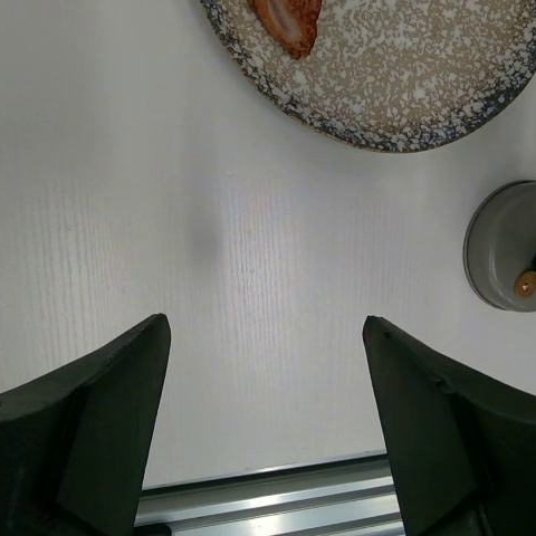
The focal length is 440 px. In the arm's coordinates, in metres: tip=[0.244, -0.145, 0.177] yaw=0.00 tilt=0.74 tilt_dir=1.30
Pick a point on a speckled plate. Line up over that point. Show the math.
Speckled plate: pixel (401, 75)
Where the gripper would land: (216, 262)
Gap right in the image ≈ 0.131 m
Gap up in the image ≈ 0.133 m
Image right, in the arm's axes = (cos(yaw), sin(yaw)) = (cos(0.00), sin(0.00)) = (1.000, 0.000)
Image up, in the arm's axes = (-sin(yaw), cos(yaw)) = (0.000, 1.000)
Move = gap right × image right + gap up × image up = 0.131 × (1.000, 0.000) + 0.133 × (0.000, 1.000) = (0.131, 0.133) m
New position = tip + move = (0.244, -0.145) + (0.131, 0.133) = (0.375, -0.012) m
Distance to move = √(0.131² + 0.133²) = 0.187 m
Already lined up (within 0.02 m)? 0.187 ≥ 0.02, so no
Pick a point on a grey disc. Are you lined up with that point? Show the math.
Grey disc: pixel (508, 231)
Where the gripper would land: (216, 262)
Gap right in the image ≈ 0.223 m
Gap up in the image ≈ 0.022 m
Image right, in the arm's axes = (cos(yaw), sin(yaw)) = (cos(0.00), sin(0.00)) = (1.000, 0.000)
Image up, in the arm's axes = (-sin(yaw), cos(yaw)) = (0.000, 1.000)
Move = gap right × image right + gap up × image up = 0.223 × (1.000, 0.000) + 0.022 × (0.000, 1.000) = (0.223, 0.022) m
New position = tip + move = (0.244, -0.145) + (0.223, 0.022) = (0.467, -0.123) m
Distance to move = √(0.223² + 0.022²) = 0.224 m
Lined up (within 0.02 m)? 0.224 ≥ 0.02, so no
